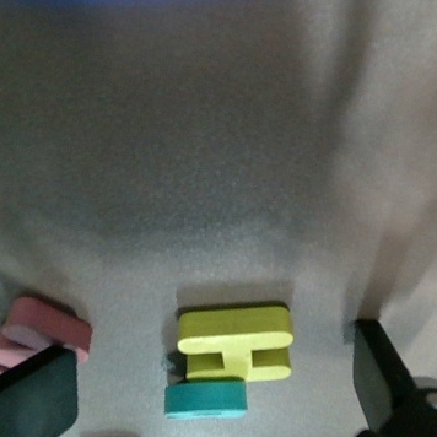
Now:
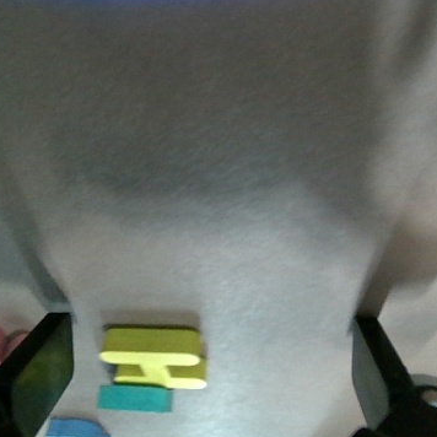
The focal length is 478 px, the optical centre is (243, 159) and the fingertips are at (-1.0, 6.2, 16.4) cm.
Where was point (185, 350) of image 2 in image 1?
[278, 328]
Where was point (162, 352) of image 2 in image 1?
[250, 334]
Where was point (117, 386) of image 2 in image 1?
[189, 383]
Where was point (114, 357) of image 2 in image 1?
[192, 346]
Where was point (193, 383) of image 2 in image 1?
[277, 373]
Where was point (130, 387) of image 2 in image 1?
[205, 383]
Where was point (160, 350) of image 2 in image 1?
[247, 331]
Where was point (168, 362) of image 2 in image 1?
[255, 346]
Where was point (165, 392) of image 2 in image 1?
[244, 386]
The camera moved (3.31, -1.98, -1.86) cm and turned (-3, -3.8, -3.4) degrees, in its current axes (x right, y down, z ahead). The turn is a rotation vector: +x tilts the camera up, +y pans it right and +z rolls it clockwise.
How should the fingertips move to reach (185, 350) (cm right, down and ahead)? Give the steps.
Match in image 1: (278, 328)
Lens distortion: small
Without the rotation = (278, 328) rotated by (3, 3.8, 3.4) degrees = (300, 304)
Parallax in x = 300 − 185 = 115 px
Pixels from centre = 300 − 243 = 57 px
Depth = (focal length × move right − pixels from centre × move ahead) / parallax = (478 × 3.31 − 57 × (-1.86)) / 115 = (1582.18 − (-106.02)) / 115 = 1688.2 / 115 = 14.7 cm
Right of the camera = (x − centre x) × depth / focal length = (185 − 243) × 14.7 / 478 = -1.8 cm
Down from the camera = (y − centre y) × depth / focal length = (350 − 159) × 14.7 / 478 = 5.9 cm
From the fingertips = (right, down, depth) − fingertips = (-1.8, 5.9, 14.7) − (-1.0, 6.2, 16.4) = (-0.8, -0.3, -1.7) cm
If I closed now, would that point be between the fingertips? yes
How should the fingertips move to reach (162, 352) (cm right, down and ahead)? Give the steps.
Match in image 1: (250, 334)
Lens distortion: small
Without the rotation = (250, 334) rotated by (3, 3.8, 3.4) degrees = (272, 308)
Parallax in x = 272 − 162 = 110 px
Pixels from centre = 272 − 243 = 29 px
Depth = (focal length × move right − pixels from centre × move ahead) / parallax = (478 × 3.31 − 29 × (-1.86)) / 110 = (1582.18 − (-53.94)) / 110 = 1636.12 / 110 = 14.9 cm
Right of the camera = (x − centre x) × depth / focal length = (162 − 243) × 14.9 / 478 = -2.5 cm
Down from the camera = (y − centre y) × depth / focal length = (352 − 159) × 14.9 / 478 = 6.0 cm
From the fingertips = (right, down, depth) − fingertips = (-2.5, 6.0, 14.9) − (-1.0, 6.2, 16.4) = (-1.5, -0.2, -1.5) cm
If I closed now, would that point be between the fingertips? yes
